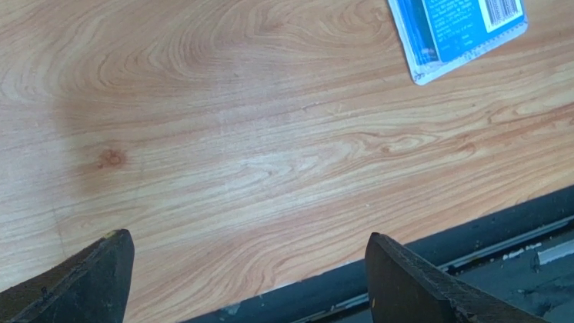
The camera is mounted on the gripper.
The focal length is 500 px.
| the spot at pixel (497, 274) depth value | 41.2 cm |
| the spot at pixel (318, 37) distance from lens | 32.9 cm |
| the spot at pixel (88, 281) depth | 10.3 cm |
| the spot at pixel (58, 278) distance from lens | 9.9 cm |
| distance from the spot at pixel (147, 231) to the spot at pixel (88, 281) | 20.6 cm |
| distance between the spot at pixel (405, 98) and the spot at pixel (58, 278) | 29.9 cm |
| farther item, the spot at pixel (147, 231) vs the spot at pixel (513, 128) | the spot at pixel (513, 128) |
